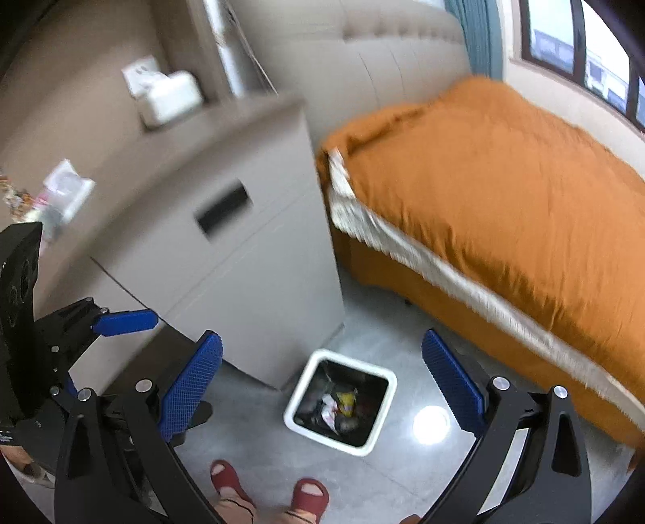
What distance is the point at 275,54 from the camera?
0.433m

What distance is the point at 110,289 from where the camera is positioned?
0.208 m

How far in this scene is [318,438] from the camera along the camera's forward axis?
44.5cm

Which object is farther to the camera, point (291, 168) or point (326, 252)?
point (326, 252)

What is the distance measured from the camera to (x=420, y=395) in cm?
71.0

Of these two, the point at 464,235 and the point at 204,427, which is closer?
the point at 464,235

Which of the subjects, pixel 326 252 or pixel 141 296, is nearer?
pixel 141 296

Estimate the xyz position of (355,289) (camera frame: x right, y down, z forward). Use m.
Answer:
(0.149, 0.101, 1.018)

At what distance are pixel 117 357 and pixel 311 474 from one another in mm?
702

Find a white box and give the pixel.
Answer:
[169,99]

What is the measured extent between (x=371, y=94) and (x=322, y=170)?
13.76 inches

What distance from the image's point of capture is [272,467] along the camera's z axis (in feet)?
2.030

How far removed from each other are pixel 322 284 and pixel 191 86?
536 mm

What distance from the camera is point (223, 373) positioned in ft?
2.829

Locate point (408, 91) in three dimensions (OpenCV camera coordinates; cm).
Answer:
(34.6, -67.7, 75.2)

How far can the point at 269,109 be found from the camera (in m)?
0.253

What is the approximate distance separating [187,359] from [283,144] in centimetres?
30.8

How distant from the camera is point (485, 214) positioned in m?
0.459
